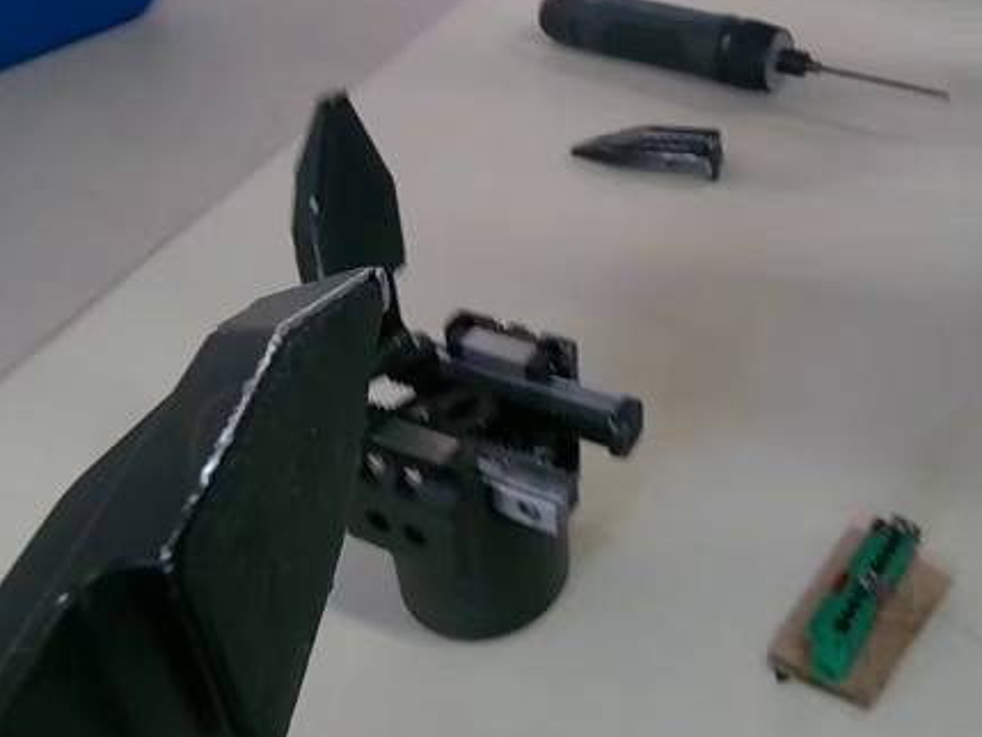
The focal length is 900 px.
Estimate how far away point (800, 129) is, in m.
0.477
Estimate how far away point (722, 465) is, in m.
0.285
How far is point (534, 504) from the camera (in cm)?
19.9
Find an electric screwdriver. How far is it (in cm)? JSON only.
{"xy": [735, 51], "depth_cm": 50.0}
